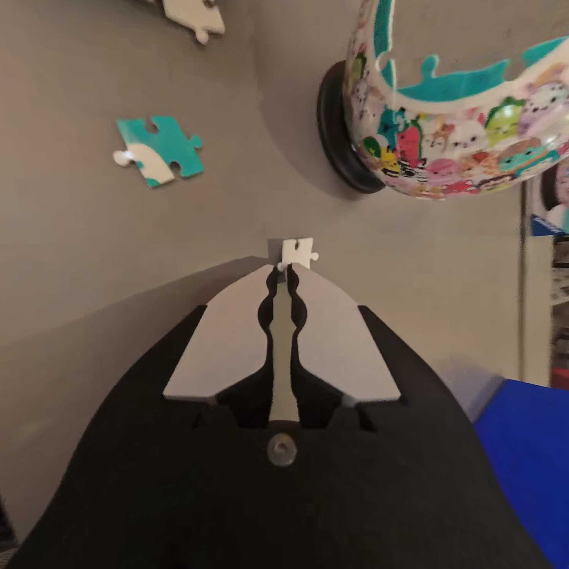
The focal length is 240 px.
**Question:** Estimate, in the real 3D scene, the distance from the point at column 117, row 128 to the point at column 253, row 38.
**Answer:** around 93 millimeters

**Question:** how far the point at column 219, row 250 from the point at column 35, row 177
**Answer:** around 76 millimeters

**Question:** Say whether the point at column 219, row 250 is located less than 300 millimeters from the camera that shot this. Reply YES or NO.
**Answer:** YES

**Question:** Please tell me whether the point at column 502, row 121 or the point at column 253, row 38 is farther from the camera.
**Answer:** the point at column 253, row 38

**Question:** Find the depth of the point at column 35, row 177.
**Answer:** around 93 millimeters

